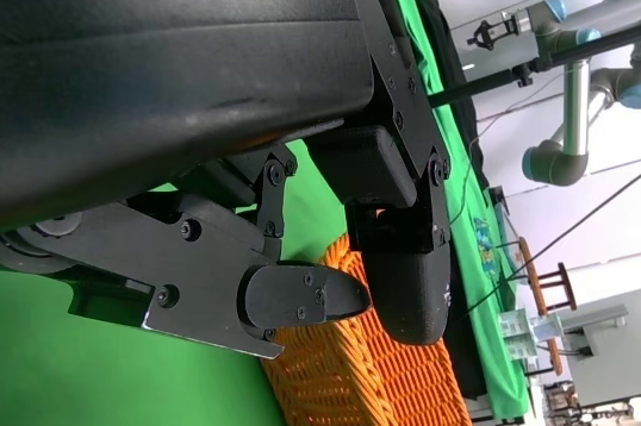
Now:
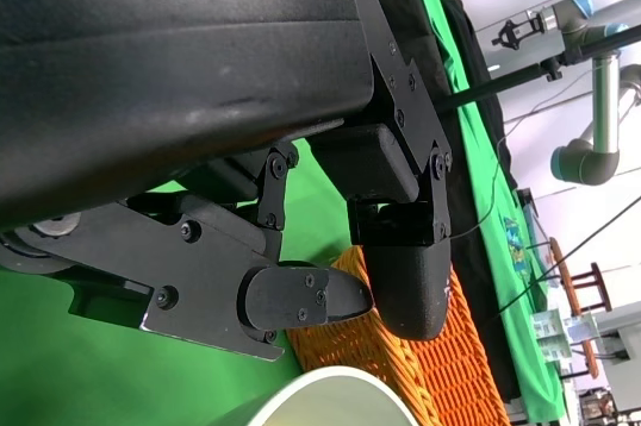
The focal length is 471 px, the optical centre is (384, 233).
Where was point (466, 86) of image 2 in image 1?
[440, 88]
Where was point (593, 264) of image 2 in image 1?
[560, 264]
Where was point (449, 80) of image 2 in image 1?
[423, 82]
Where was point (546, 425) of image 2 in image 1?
[511, 421]
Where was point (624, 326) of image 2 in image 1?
[589, 324]
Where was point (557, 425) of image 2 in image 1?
[521, 421]
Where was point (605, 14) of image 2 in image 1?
[578, 19]
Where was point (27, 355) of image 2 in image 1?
out of view
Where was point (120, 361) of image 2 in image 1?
[81, 381]
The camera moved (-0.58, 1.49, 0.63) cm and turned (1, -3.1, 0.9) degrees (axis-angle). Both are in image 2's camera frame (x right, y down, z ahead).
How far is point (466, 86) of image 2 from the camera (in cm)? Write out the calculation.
Same point in image 1: (440, 88)
Lens distortion: small
With the camera's turn undone = (440, 88) rotated by (-1, 3.1, -0.9) degrees = (463, 95)
Parallax in y = 95 - 86 = 9 px, too small to triangulate
Estimated depth ~ 99.2 cm
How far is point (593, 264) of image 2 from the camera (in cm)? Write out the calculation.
Same point in image 1: (560, 264)
Lens distortion: small
With the camera's turn undone = (560, 264) rotated by (-1, 3.1, -0.9) degrees = (590, 270)
Parallax in y = 270 - 264 = 6 px, too small to triangulate
Estimated depth ~ 121.5 cm
